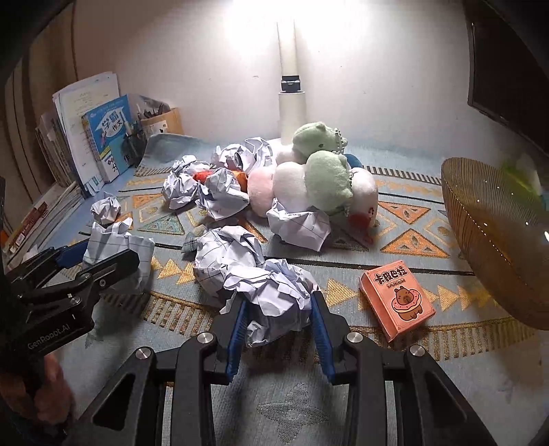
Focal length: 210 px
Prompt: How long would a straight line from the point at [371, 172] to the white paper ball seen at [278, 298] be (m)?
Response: My estimate is 0.281 m.

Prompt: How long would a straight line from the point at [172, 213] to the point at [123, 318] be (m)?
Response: My estimate is 0.155 m.

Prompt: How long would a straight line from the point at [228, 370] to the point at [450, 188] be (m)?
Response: My estimate is 0.207 m.

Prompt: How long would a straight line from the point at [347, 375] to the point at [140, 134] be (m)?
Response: My estimate is 0.570 m.

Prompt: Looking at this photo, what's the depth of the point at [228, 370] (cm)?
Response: Maybe 6.4 cm.

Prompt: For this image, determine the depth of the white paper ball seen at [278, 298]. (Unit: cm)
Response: It's roughly 10.5 cm from the lens.

